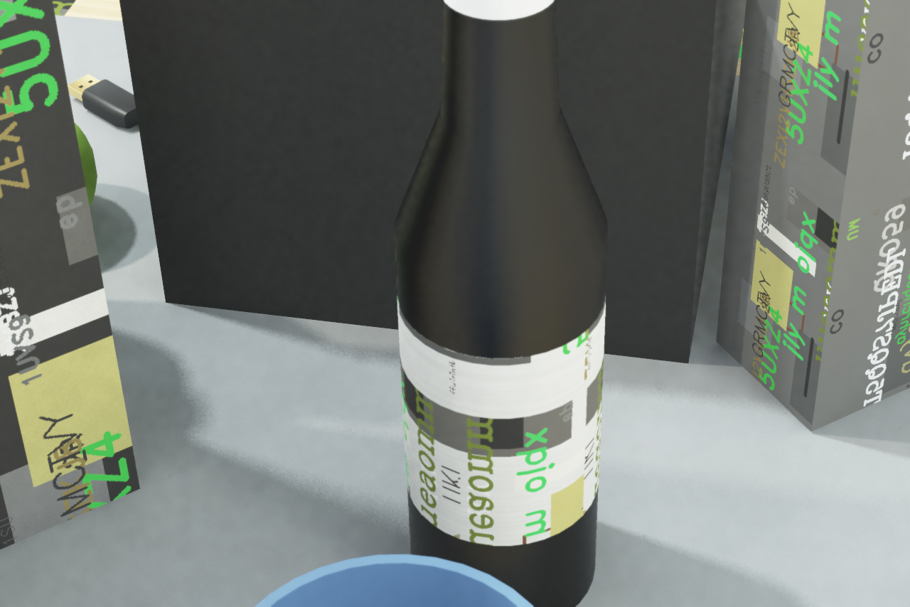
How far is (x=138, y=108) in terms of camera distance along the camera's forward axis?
67.0 cm

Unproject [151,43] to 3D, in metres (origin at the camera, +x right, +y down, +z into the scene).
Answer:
(-0.104, -0.089, 0.651)

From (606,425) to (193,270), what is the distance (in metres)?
0.17

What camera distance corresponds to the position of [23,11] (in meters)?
0.52

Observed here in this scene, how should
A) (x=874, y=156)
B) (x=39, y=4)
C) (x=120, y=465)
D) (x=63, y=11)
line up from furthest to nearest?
(x=63, y=11), (x=120, y=465), (x=874, y=156), (x=39, y=4)

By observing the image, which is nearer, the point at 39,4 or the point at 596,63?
the point at 39,4

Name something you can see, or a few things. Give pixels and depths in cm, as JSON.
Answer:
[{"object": "USB stick", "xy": [106, 101], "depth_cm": 81.6}]

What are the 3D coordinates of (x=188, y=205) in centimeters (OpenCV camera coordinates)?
(-9.7, -3.6, 69.4)

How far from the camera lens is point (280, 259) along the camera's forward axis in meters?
0.70

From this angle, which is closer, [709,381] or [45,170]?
[45,170]

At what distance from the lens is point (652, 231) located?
65.9 cm

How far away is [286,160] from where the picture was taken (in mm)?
671

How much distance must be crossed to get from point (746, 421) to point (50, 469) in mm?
240

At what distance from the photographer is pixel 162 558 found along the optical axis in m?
0.62

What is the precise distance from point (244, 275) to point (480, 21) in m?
0.26

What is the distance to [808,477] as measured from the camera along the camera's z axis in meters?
0.65

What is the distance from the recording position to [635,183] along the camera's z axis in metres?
0.65

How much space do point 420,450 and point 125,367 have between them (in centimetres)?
17.6
